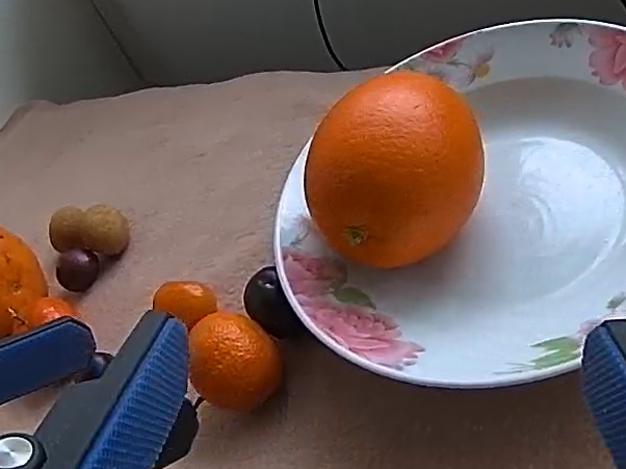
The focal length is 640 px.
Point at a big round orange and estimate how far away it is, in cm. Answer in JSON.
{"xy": [396, 160], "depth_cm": 20.2}
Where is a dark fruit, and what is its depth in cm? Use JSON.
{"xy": [263, 296], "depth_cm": 23.5}
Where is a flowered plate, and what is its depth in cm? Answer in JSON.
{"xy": [616, 151], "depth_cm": 24.4}
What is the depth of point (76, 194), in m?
0.38
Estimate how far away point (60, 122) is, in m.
0.47
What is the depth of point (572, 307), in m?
0.20
